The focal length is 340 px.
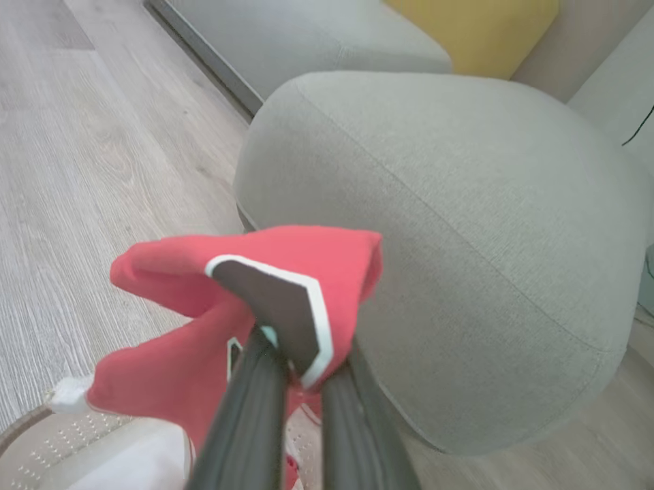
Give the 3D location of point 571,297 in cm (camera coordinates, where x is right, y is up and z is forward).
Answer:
(24.5, -5.2, 34.1)

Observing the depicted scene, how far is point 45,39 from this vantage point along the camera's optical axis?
854mm

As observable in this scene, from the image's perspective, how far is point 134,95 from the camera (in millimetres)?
843

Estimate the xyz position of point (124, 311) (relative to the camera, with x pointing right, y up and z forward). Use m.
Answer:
(-0.312, -0.102, 0.497)

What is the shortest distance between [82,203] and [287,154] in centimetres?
42.0

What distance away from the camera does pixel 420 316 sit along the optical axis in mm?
379

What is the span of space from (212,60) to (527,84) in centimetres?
105.6

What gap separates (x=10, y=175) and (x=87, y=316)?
1.105 feet

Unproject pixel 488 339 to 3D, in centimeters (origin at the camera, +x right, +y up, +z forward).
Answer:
(16.3, -9.6, 34.6)

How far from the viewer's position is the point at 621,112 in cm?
118.1

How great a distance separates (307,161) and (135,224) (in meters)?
0.377

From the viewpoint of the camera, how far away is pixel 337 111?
42.6 centimetres

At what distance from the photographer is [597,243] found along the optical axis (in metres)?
0.405

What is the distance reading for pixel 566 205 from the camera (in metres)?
0.431

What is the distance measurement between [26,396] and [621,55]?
1.804 m

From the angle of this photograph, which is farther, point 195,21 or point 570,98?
point 570,98

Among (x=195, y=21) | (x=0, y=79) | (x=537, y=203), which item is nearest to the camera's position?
(x=537, y=203)

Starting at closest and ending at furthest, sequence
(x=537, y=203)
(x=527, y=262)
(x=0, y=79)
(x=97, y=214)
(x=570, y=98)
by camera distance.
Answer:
(x=527, y=262) → (x=537, y=203) → (x=97, y=214) → (x=0, y=79) → (x=570, y=98)

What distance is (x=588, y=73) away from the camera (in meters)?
1.167

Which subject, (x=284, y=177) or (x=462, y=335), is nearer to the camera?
(x=462, y=335)

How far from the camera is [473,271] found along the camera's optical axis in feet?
1.136

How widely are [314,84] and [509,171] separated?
286 mm
